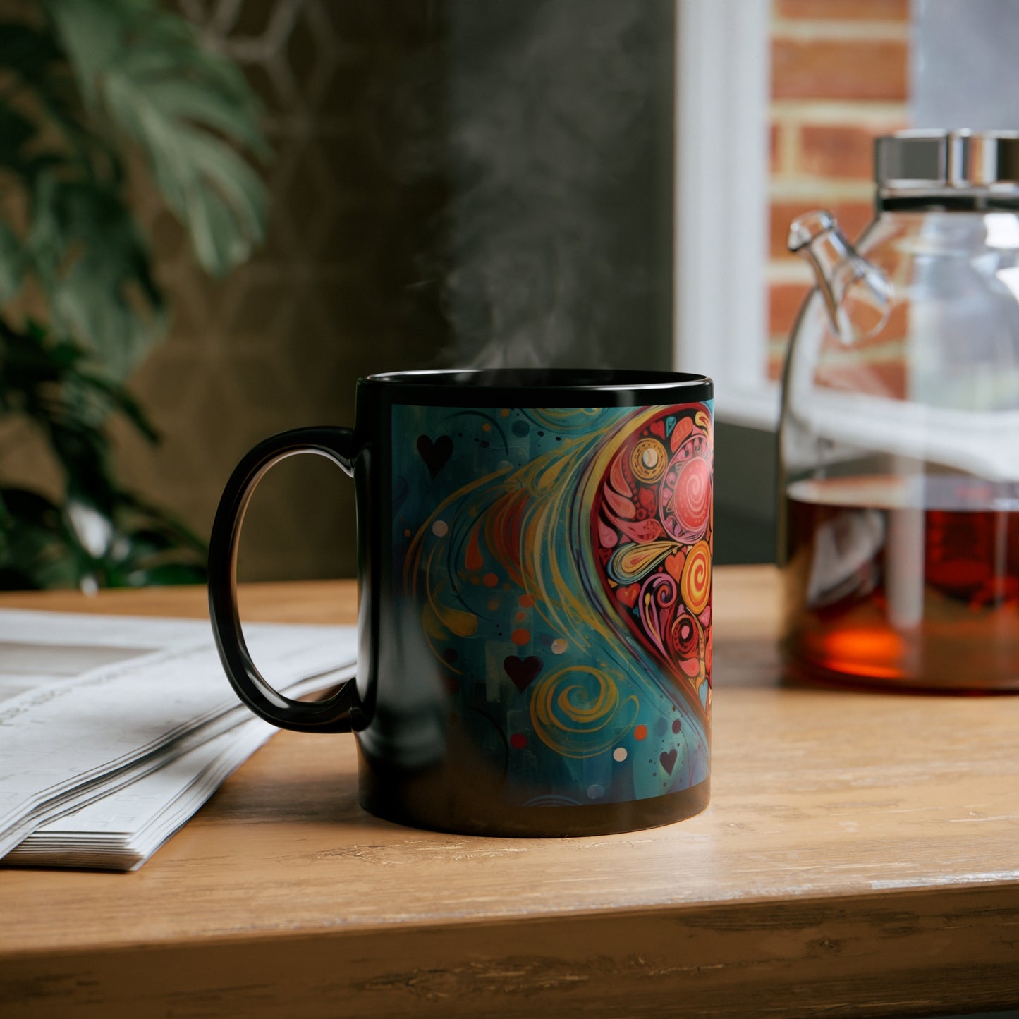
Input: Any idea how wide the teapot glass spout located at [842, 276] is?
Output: 0.017 metres wide.
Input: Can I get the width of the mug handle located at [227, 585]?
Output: Approximately 0.040 metres.
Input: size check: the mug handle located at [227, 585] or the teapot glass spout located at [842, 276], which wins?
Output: The mug handle, at its longest.
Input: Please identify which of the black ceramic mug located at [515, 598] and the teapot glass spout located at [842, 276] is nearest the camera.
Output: The black ceramic mug.
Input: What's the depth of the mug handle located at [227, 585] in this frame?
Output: 0.444 metres, roughly.
